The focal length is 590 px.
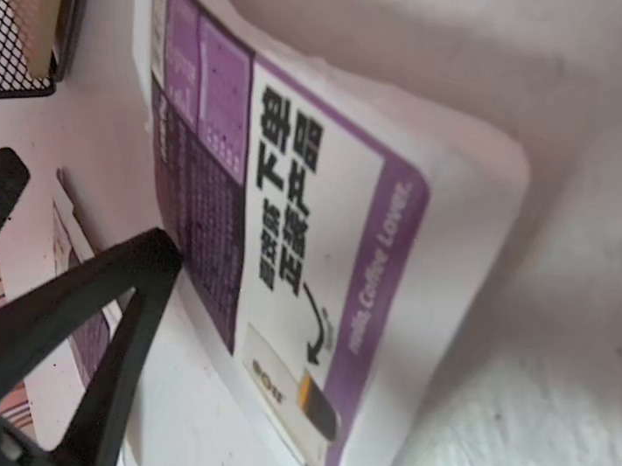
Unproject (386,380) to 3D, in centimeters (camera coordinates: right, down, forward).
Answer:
(1.5, 2.7, 11.6)

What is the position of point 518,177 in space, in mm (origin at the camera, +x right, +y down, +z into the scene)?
(29, -7, 83)

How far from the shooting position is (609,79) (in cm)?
7.2

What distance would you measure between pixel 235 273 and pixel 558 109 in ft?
0.311

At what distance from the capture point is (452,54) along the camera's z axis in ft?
0.289

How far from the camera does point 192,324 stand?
20.0 centimetres

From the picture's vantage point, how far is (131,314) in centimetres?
17.0

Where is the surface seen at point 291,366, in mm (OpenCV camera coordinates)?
(-5, 30, 142)

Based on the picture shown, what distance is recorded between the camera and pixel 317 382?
0.135 m

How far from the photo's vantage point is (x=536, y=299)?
0.088m

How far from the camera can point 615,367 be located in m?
0.080

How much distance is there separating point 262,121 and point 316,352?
4.9 cm

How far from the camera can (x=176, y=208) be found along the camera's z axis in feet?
0.565

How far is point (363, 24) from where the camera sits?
102 millimetres

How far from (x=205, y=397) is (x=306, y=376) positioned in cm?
7.7
